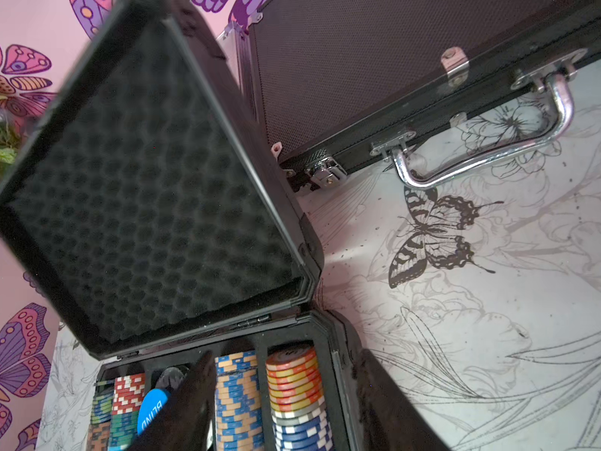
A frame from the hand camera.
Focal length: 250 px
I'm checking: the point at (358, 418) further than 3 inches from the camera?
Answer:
Yes.
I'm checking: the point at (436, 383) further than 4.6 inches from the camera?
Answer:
Yes.
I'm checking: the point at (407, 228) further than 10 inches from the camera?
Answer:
No.
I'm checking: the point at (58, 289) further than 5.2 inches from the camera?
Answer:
Yes.
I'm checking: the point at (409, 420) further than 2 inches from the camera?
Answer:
Yes.
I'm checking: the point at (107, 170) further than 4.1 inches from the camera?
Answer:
Yes.
